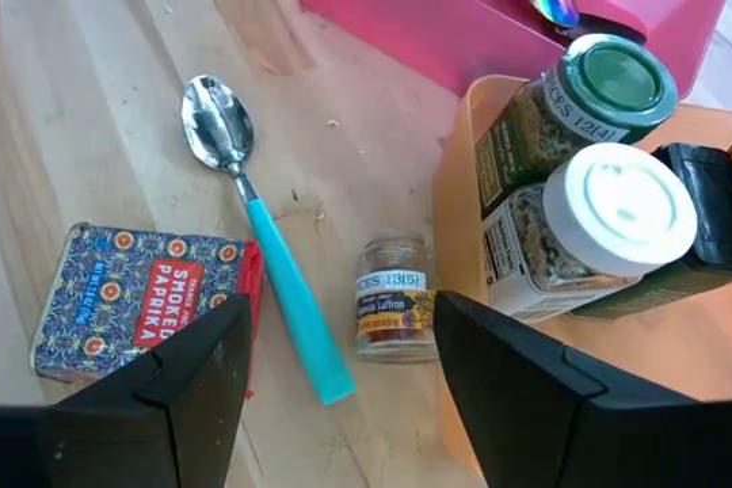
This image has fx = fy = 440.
Operator: Which half of the photo would you search to find the green lid at column 616, row 79, left or right?
Robot: Right.
Operator: Should someone behind the camera, looking the same way, grab the orange tray at column 712, row 128 with their left or right hand to avoid reaching across their body?
Robot: Right.
Operator: Gripper shoves the white lid at column 618, row 202 sideways, camera view: which way does it go, right or left?
Robot: Right.
Operator: If you crop this photo from the bottom edge upward, is the green lid at column 616, row 79 the last of the two to be cut away, compared with the white lid at column 618, row 202?
Robot: Yes.
Operator: If the gripper must avoid moving toward the green lid at column 616, row 79, should it shift left or right in the camera image?
Robot: Left.
